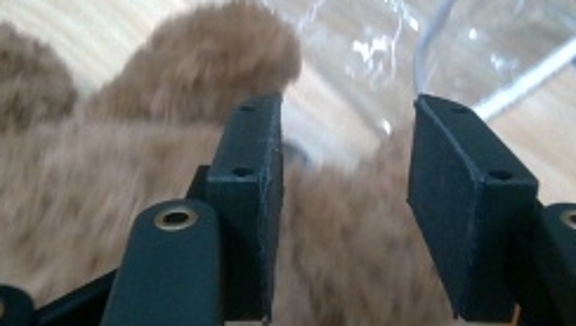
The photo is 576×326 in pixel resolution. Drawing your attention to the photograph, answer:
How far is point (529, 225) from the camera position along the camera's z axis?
0.244ft

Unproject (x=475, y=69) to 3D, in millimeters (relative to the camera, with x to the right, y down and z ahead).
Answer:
(129, -64, 346)

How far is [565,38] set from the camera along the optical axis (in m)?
0.369

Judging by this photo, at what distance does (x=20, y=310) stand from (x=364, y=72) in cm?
30.3

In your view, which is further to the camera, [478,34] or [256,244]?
[478,34]

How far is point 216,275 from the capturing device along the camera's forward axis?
0.198 feet

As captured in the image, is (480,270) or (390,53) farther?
(390,53)

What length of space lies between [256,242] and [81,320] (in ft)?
0.083

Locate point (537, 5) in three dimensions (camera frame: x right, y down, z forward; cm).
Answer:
(19.5, -12.3, 38.8)

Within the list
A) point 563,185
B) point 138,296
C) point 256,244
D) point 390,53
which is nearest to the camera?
point 138,296

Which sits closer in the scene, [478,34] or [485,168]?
[485,168]

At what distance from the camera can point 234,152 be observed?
0.275ft

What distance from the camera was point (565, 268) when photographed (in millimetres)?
61

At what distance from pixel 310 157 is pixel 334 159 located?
1.4cm

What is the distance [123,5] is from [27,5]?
0.224ft

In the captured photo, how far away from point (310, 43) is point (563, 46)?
186mm

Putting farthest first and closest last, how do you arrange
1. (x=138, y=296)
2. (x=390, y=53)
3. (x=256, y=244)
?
(x=390, y=53), (x=256, y=244), (x=138, y=296)

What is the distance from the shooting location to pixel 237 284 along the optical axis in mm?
81

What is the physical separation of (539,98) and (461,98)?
0.179 feet

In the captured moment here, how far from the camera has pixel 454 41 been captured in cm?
36.1

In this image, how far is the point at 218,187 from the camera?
75mm

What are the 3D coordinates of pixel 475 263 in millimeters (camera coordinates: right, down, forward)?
(29, 15, 79)

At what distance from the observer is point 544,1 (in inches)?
15.45
